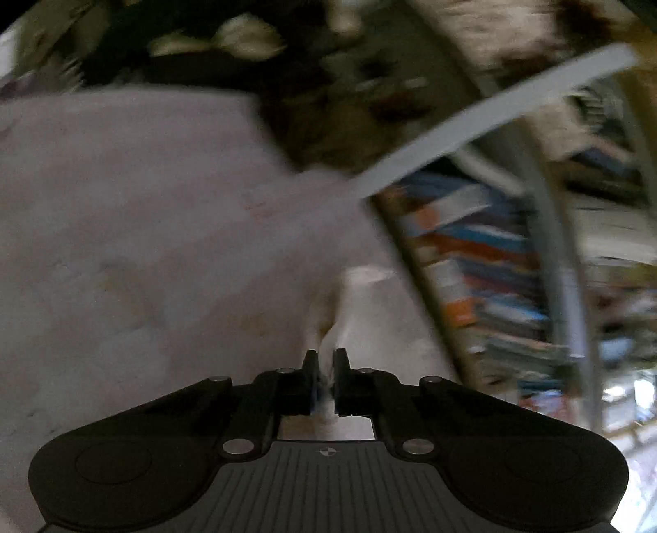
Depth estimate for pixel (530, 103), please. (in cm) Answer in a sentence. Pixel (530, 103) sits about 33.4 cm away.
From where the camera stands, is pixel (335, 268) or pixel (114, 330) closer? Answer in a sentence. That would be pixel (114, 330).
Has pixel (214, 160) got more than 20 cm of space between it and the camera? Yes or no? Yes.
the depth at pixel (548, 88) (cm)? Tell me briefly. Approximately 30.7 cm.
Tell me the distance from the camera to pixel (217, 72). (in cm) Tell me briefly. Approximately 28.9 cm.
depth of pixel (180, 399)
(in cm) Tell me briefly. Roughly 7.4 cm from the viewpoint.
